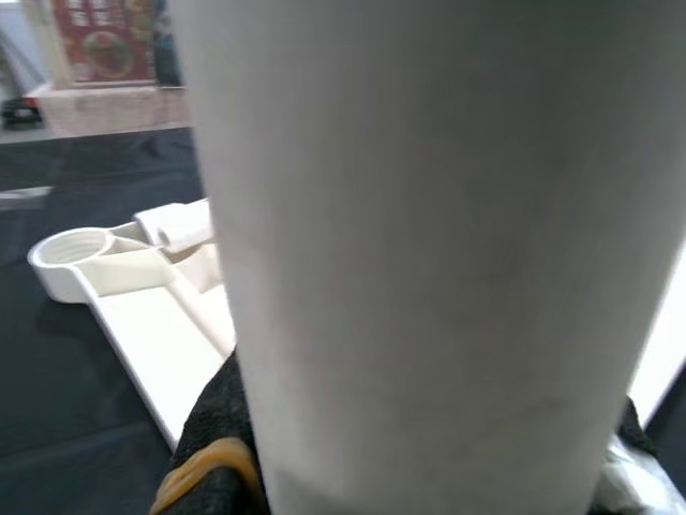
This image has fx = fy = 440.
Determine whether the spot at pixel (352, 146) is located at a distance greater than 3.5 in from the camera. no
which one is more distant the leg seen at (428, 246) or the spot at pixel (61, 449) the spot at pixel (61, 449)
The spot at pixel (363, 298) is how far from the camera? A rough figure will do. 2 in
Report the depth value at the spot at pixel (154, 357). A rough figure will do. 10 in
